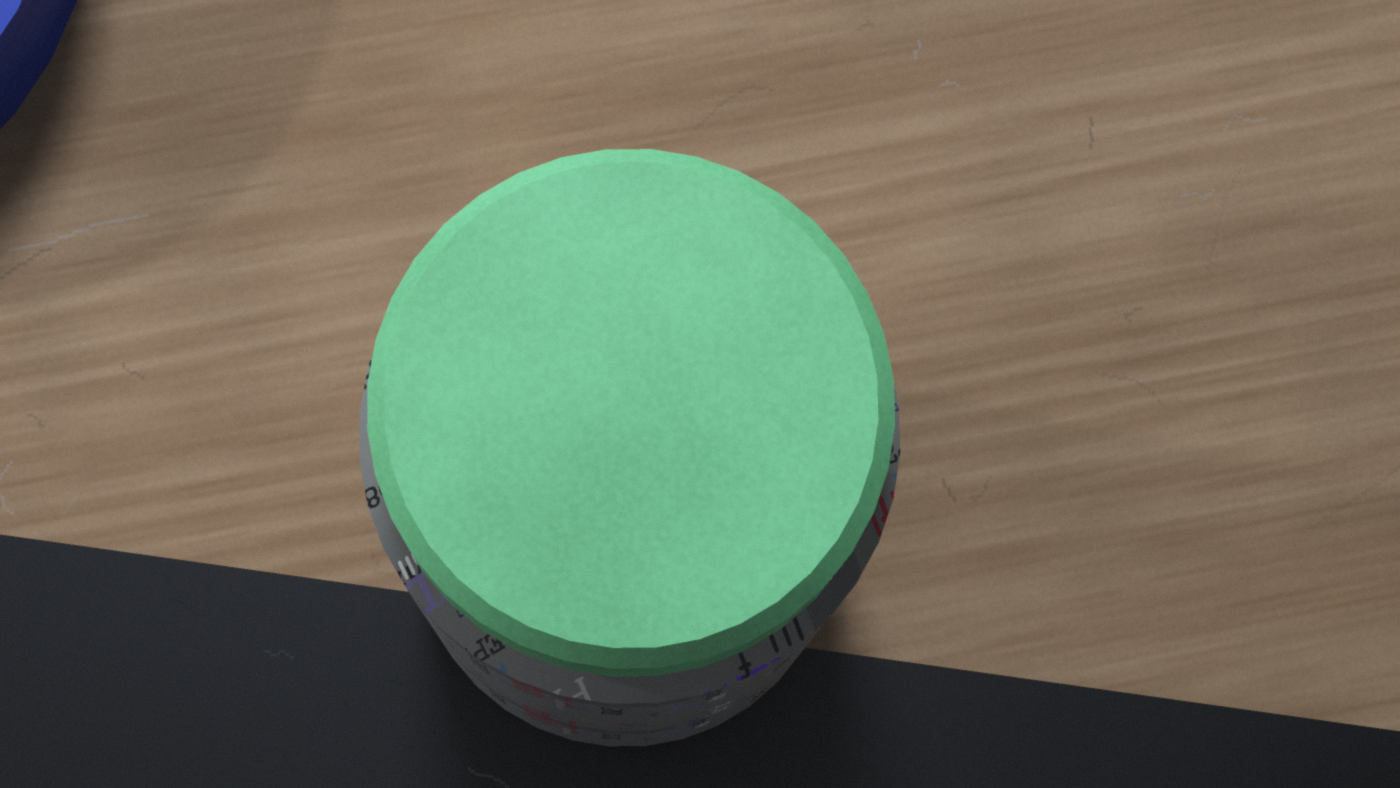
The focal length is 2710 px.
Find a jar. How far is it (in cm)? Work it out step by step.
Location: (629, 441)
Edge pixels: (411, 265), (836, 607)
Size in pixels = √((836 - 411)² + (607 - 265)²) = 546 px
True size ≈ 6.1 cm
Distance = focal length × true size / size in pixels = 2710 × 6.1 / 546 = 30.3 cm
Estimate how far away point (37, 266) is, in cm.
40.9
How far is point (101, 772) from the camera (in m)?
0.396
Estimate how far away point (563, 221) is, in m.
0.293
